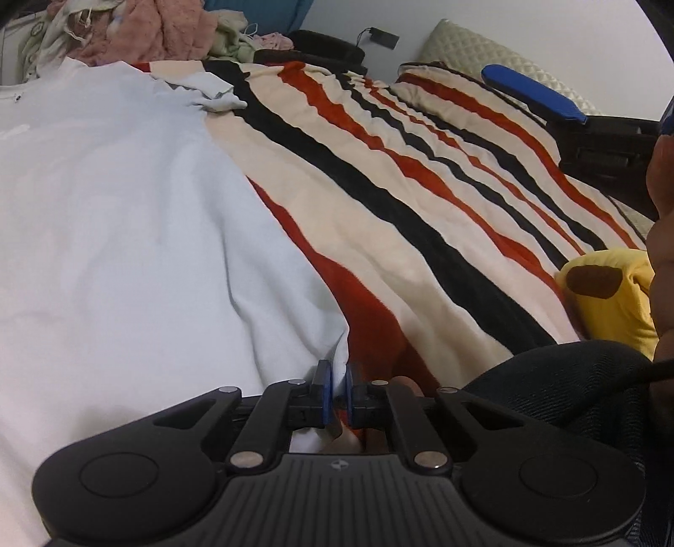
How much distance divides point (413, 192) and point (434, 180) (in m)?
0.096

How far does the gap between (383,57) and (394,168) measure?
4.728 ft

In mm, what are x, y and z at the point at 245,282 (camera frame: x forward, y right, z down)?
(175, -55, -6)

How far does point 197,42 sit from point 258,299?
126.1cm

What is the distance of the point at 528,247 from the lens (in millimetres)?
525

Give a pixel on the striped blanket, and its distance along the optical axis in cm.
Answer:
(421, 219), 39.2 cm

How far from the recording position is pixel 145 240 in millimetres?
183

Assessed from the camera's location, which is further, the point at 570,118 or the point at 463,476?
the point at 570,118

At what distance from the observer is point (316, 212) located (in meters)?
0.274

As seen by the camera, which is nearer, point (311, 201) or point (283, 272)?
point (283, 272)

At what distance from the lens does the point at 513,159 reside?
0.899 metres

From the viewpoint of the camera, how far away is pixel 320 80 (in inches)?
25.80

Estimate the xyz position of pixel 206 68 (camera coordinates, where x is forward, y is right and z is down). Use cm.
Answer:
(47.4, -27.6, -45.8)

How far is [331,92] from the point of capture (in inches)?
25.20

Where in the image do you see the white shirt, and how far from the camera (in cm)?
(118, 236), 17.4 cm

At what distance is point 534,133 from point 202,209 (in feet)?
3.949

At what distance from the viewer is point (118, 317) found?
0.144 m

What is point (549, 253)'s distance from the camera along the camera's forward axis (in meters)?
0.563

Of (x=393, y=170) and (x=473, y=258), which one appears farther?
(x=393, y=170)
